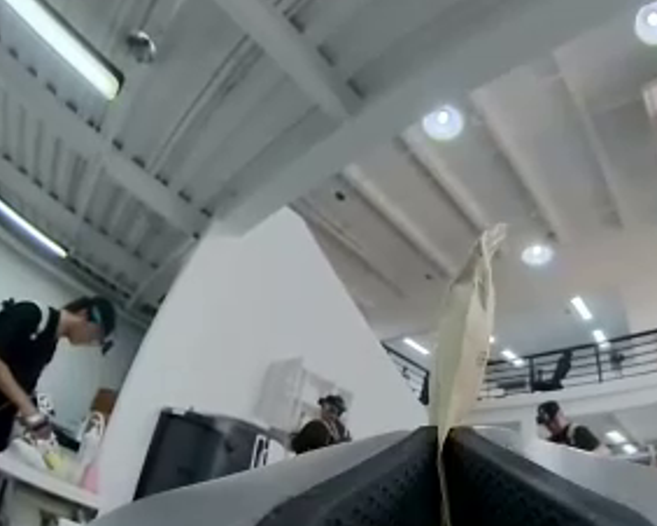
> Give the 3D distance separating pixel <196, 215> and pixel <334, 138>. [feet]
about 6 ft
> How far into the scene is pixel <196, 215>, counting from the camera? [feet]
about 10 ft
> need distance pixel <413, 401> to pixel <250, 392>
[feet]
about 9 ft
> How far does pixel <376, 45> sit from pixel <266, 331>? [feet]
about 9 ft
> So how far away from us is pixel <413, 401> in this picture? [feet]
about 17 ft
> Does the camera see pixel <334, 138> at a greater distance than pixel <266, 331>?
no
